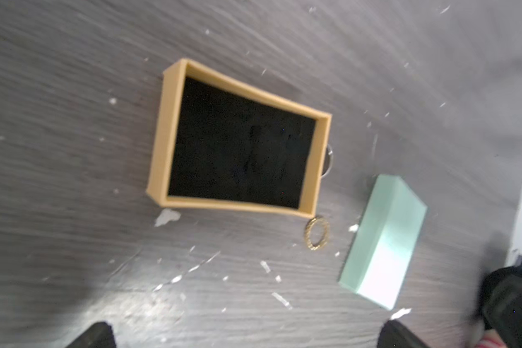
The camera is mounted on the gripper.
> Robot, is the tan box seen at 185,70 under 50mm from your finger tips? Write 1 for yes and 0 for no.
0
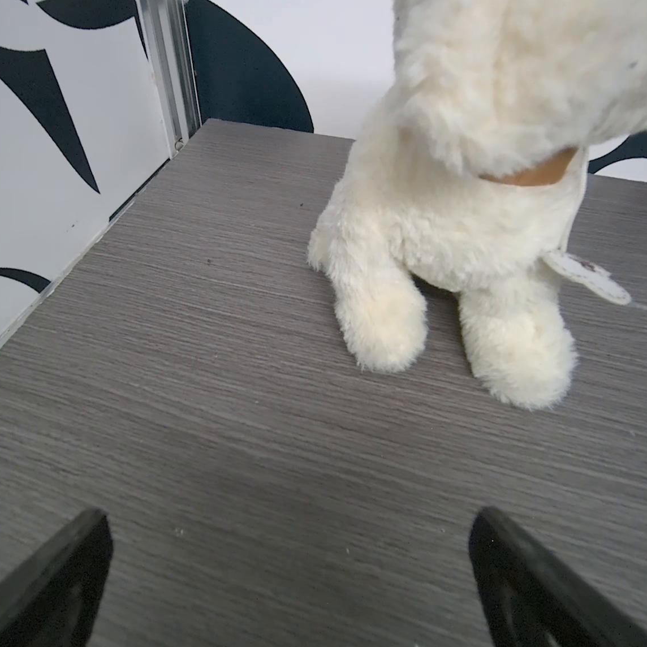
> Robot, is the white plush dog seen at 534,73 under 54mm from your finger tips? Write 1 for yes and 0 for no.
0
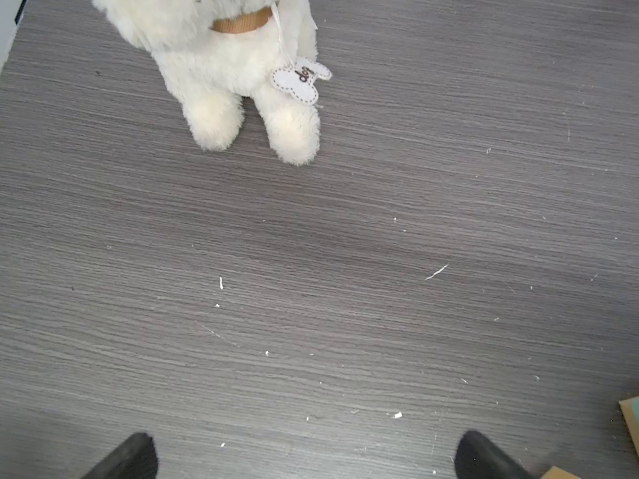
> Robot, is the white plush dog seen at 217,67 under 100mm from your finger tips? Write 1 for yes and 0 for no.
0
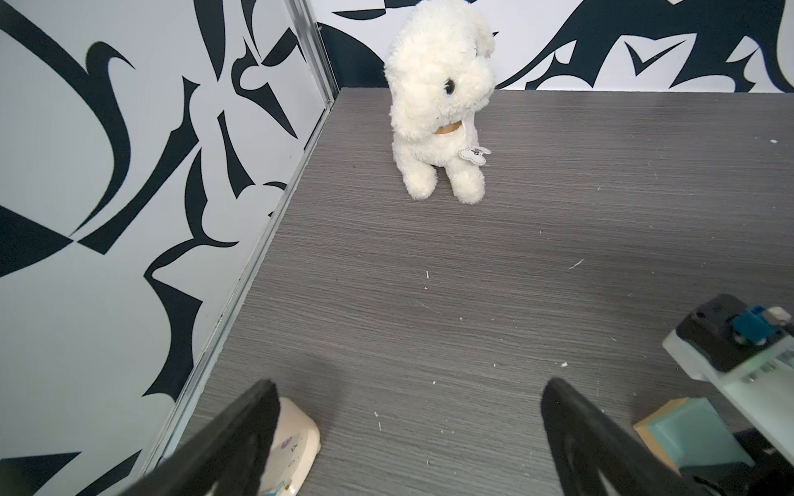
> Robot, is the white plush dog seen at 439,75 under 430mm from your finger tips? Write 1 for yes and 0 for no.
1
